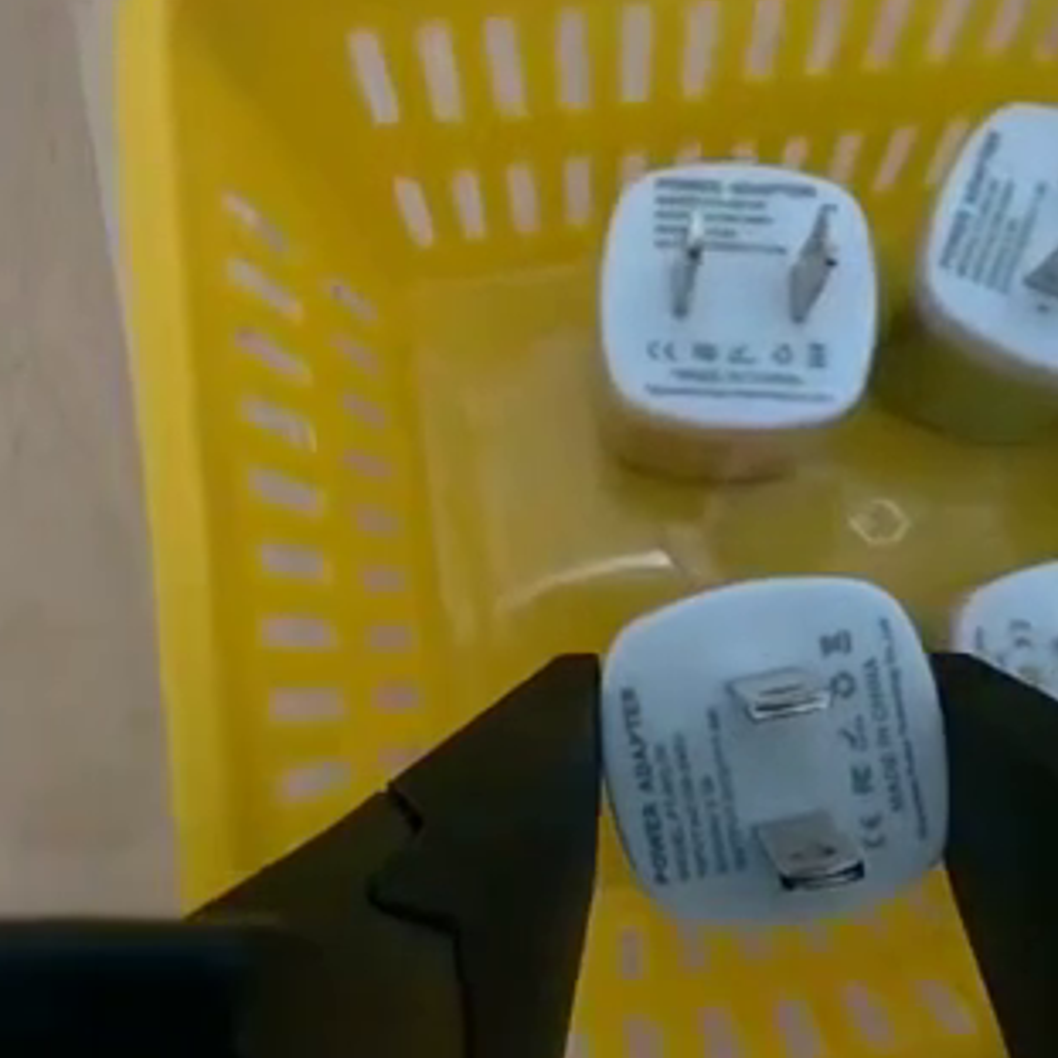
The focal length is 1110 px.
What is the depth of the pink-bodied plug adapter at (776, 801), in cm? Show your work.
True size ≈ 2.9 cm
Endpoints: (761, 583), (785, 919)
Apparent size = √((785 - 761)² + (919 - 583)²) = 337 px
Depth = focal length · true size / apparent size = 1110 · 2.9 / 337 = 9.6 cm
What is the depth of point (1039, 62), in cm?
12.6
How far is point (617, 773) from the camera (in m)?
0.097
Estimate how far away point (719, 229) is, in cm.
11.7
